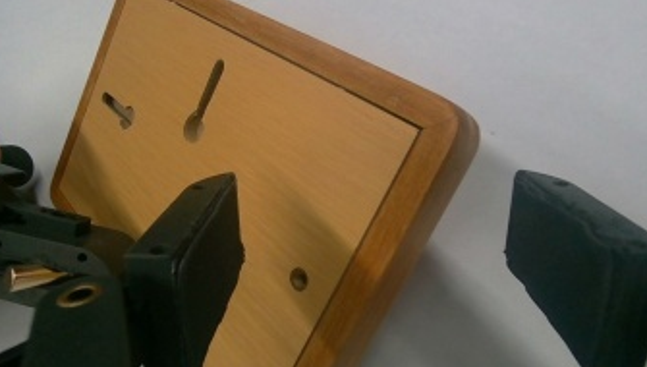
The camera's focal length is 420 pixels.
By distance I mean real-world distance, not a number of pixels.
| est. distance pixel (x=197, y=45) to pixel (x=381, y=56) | 8.7 cm |
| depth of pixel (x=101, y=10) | 31.0 cm |
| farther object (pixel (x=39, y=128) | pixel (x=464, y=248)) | pixel (x=39, y=128) |
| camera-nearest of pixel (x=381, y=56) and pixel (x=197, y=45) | pixel (x=197, y=45) |
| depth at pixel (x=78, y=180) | 20.3 cm |
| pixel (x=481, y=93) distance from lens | 17.1 cm |
